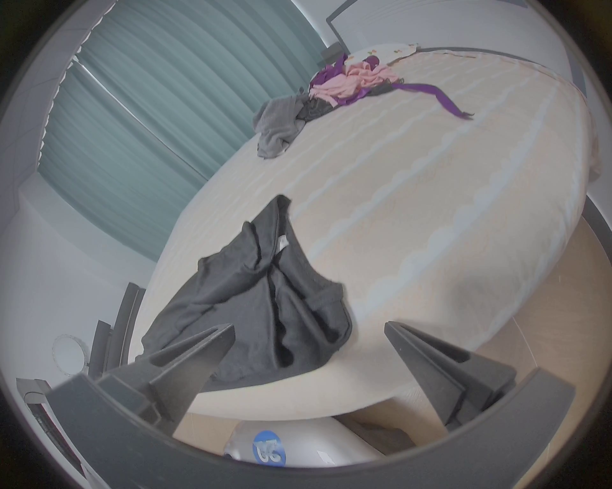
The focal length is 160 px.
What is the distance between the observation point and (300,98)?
0.423 metres

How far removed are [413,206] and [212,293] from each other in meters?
0.259

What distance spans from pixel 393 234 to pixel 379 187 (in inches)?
2.42

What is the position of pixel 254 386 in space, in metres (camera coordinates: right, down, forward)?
(-0.050, 0.139, 0.125)

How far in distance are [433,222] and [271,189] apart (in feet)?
0.914

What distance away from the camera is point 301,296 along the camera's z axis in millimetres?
145

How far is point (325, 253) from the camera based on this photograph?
160mm

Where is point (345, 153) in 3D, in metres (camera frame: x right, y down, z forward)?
(0.062, -0.142, 0.234)

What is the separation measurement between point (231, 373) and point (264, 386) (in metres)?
0.044

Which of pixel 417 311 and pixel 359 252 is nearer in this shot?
pixel 417 311

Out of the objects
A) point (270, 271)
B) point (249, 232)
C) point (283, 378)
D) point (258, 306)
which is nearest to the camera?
point (283, 378)

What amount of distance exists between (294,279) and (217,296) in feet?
0.410

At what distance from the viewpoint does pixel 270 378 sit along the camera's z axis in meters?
0.119

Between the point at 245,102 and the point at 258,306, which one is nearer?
the point at 258,306

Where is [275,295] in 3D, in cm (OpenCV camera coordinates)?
(-3.0, 5.1, 16.0)

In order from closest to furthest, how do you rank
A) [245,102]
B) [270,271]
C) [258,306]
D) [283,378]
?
[283,378] < [258,306] < [270,271] < [245,102]

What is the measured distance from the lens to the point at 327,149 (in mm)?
272

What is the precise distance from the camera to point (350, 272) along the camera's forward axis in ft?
0.441

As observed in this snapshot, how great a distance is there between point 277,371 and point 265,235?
0.520 ft

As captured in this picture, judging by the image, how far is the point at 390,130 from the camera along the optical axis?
203mm

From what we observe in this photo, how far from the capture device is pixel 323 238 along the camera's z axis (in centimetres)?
17.1

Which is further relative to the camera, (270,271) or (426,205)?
(270,271)

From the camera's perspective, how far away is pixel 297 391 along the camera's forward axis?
106mm
